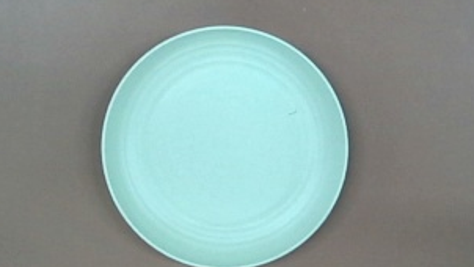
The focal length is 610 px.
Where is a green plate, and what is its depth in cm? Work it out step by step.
Position in the image: (225, 146)
Opposite edges: (101, 149), (349, 149)
Apparent size = 349 - 101 = 248 px
Real size ≈ 23.0 cm
Distance from the camera = focal length * real size / apparent size = 610 * 23.0 / 248 = 56.6 cm
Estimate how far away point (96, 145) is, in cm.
58.4
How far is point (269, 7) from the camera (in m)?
0.568
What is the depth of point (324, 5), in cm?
56.7
